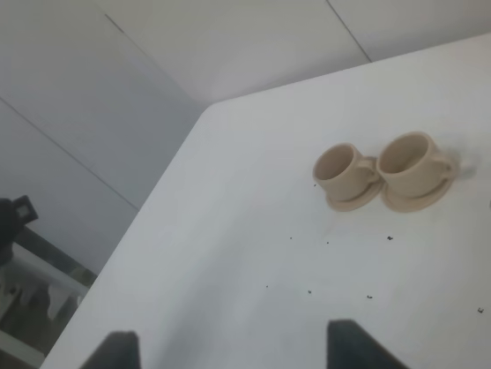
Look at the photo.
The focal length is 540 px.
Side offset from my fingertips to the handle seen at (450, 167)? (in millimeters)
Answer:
From here, 231 mm right.
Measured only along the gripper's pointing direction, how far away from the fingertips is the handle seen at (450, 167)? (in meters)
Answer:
Close to 0.372 m.
